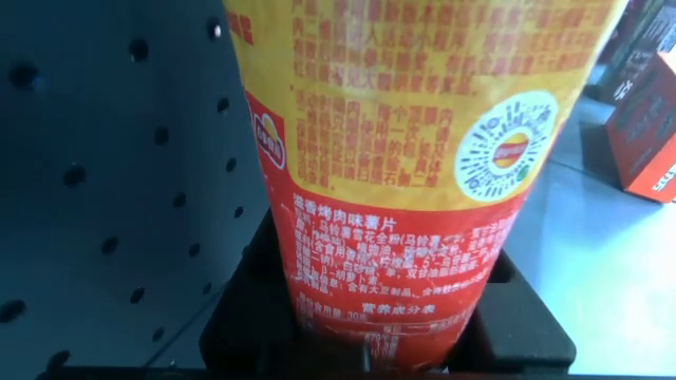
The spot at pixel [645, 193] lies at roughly 35.0 centimeters from the camera.
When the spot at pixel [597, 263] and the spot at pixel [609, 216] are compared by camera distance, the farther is the spot at pixel [609, 216].
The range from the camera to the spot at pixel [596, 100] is 55.2 centimeters.
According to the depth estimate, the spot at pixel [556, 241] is 28.1 centimeters from the camera.
